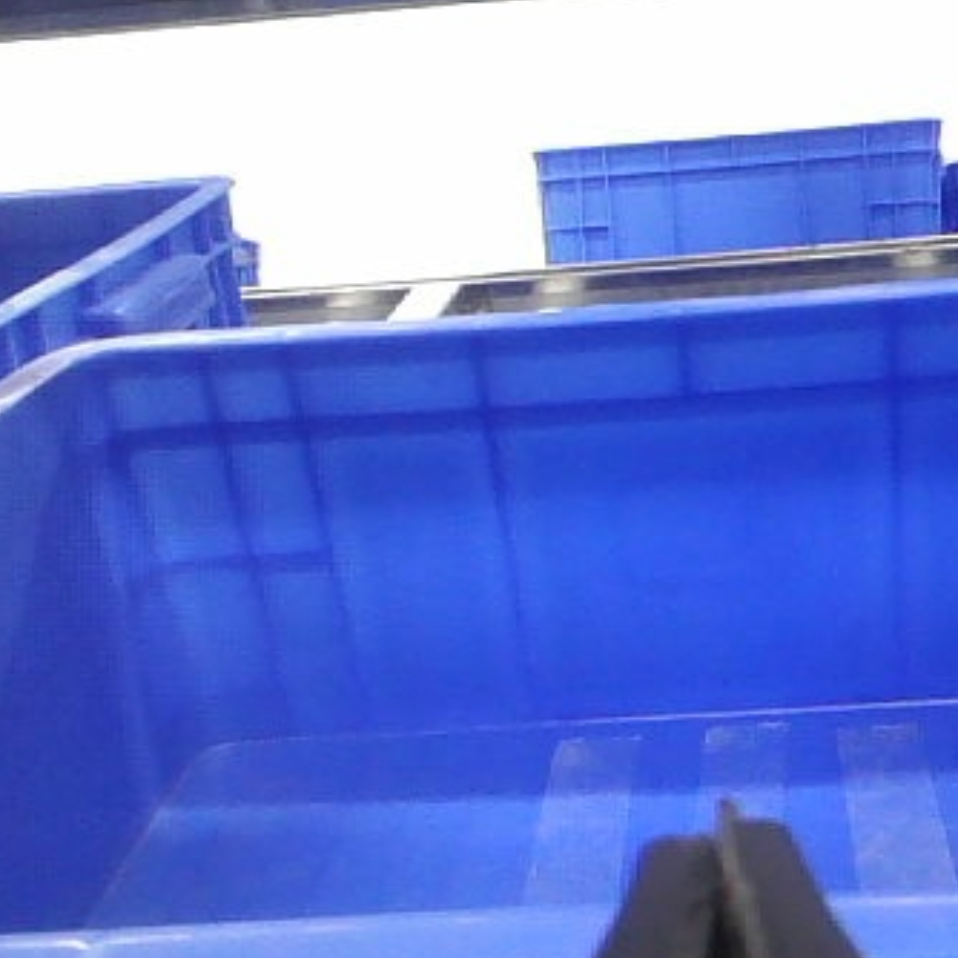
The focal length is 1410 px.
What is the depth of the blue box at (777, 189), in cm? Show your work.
Real size ≈ 41.6 cm
Endpoints: (543, 209), (938, 176)
Size in pixels = √((938 − 543)² + (209 − 176)²) = 396 px
Depth = focal length × real size / size in pixels = 1410 × 41.6 / 396 = 148.1 cm
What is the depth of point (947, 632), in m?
0.512
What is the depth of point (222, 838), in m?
0.486
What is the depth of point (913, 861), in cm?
44.8
